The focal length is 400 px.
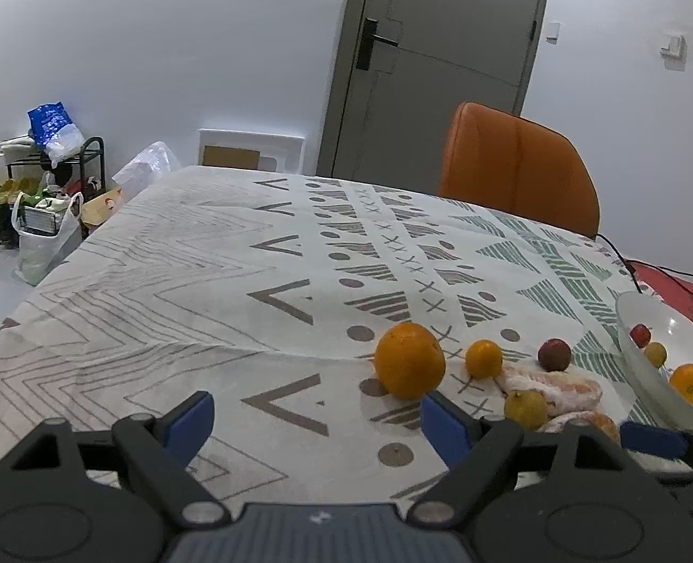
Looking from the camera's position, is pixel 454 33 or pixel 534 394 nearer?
pixel 534 394

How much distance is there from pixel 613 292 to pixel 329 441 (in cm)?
42.5

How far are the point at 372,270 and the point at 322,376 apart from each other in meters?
0.12

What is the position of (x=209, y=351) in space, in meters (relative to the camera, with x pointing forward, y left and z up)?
(0.208, 0.076, -0.038)

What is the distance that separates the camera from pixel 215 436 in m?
0.16

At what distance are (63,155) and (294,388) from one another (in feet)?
5.46

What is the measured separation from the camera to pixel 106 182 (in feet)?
5.06

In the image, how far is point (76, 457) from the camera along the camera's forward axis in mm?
63

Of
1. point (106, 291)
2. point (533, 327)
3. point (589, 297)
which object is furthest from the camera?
point (589, 297)

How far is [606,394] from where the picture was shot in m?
0.25

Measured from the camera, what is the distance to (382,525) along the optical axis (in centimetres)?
5.5

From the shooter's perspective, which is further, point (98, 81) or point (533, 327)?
point (98, 81)

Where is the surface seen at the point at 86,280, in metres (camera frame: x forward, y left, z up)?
(0.235, 0.183, 0.003)

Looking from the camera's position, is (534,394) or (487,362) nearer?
(534,394)

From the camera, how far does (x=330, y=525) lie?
0.05m

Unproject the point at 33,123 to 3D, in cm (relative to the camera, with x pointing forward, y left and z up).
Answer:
(115.3, 128.0, 68.7)

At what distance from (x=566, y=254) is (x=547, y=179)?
0.44 meters

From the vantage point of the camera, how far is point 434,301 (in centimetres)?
29.5

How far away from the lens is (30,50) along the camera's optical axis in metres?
1.13

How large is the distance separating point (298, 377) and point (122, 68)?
173.4 cm

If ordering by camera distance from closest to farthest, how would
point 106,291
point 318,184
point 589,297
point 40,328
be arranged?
1. point 40,328
2. point 106,291
3. point 589,297
4. point 318,184

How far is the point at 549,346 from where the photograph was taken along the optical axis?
25.4cm

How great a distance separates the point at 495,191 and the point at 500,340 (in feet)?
1.99
